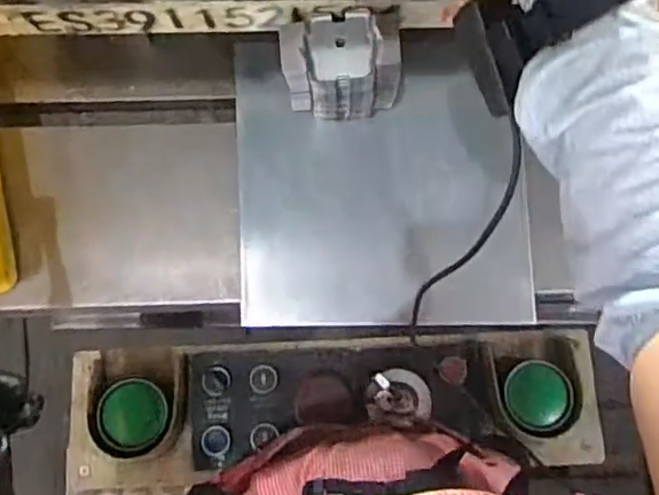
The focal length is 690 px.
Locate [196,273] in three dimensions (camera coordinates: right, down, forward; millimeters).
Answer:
(-120, 23, 622)

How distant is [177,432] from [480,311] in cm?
34.6

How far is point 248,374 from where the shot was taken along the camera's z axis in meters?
0.740

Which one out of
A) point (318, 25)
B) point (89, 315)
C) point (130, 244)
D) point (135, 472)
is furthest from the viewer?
point (89, 315)

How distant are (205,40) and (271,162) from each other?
14.7cm

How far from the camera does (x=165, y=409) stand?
0.703 metres

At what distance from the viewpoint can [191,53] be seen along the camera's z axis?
67.5 cm

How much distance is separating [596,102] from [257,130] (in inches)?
13.73

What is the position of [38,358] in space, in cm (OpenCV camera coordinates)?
(-69.5, 26.4, 164.4)

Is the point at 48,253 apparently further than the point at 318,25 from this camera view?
Yes

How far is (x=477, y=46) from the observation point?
1.329 feet

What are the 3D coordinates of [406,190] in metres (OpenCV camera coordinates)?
(0.071, -0.052, 0.636)

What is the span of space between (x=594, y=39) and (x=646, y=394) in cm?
18.1

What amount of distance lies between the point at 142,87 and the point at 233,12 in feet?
0.527

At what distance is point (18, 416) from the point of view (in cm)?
47.1

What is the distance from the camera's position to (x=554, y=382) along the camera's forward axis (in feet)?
2.506

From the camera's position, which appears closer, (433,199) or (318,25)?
(318,25)

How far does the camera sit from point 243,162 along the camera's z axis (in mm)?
635

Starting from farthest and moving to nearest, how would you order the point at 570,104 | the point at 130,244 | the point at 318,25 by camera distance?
the point at 130,244 → the point at 318,25 → the point at 570,104

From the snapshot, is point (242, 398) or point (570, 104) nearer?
point (570, 104)

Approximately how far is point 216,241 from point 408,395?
26.4cm

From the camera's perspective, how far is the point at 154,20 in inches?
21.32

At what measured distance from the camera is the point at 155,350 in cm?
75.4
